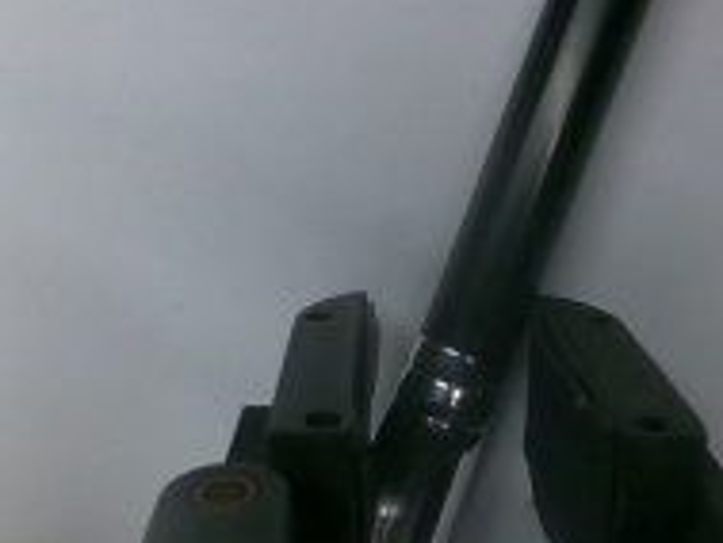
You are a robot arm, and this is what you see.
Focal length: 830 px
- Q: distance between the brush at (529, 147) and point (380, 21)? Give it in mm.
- 35 mm
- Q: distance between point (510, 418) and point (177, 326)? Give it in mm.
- 51 mm
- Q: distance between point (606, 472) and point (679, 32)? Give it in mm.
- 62 mm
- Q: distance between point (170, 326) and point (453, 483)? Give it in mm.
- 49 mm
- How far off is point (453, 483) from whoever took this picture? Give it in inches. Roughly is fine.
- I'd estimate 4 in.
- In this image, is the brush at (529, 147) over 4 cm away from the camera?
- Yes.
